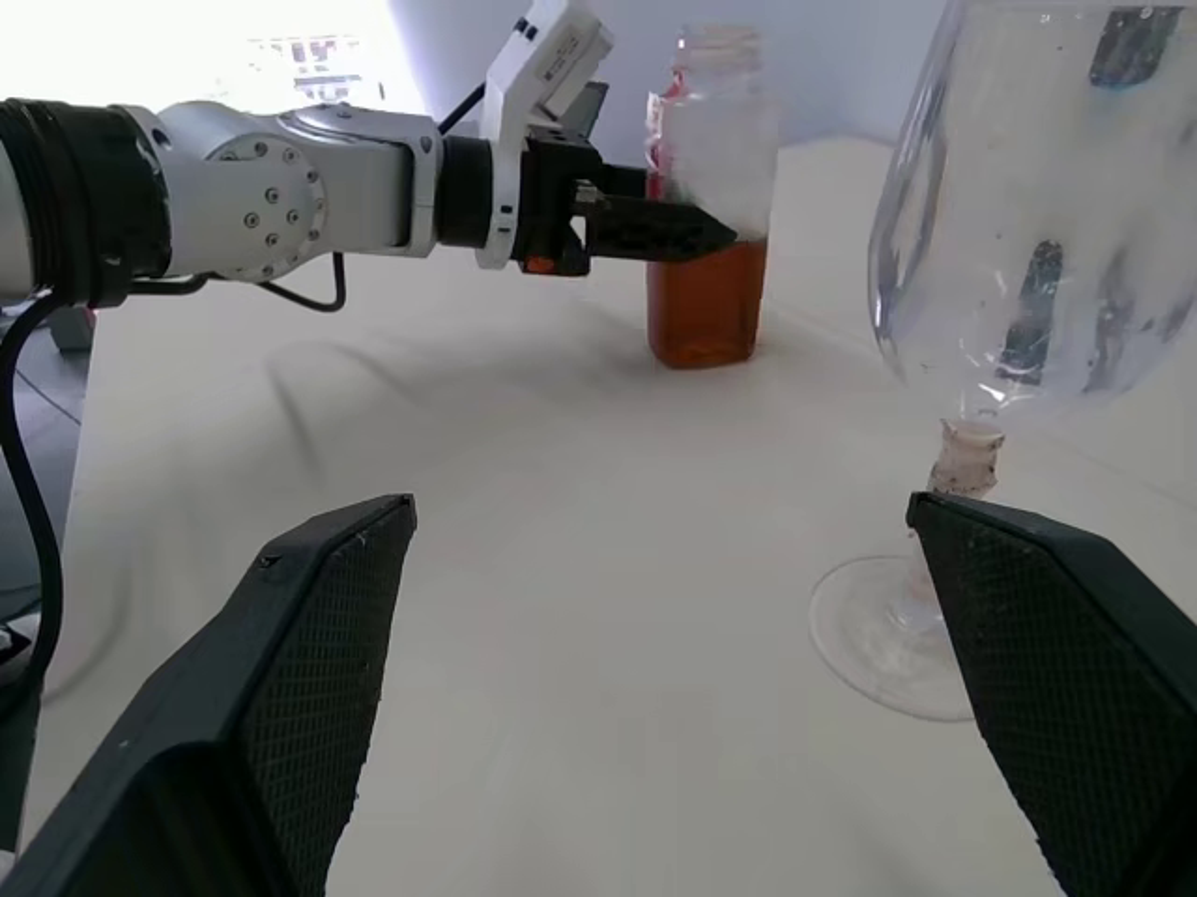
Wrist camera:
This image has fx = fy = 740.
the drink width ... 0.058 m
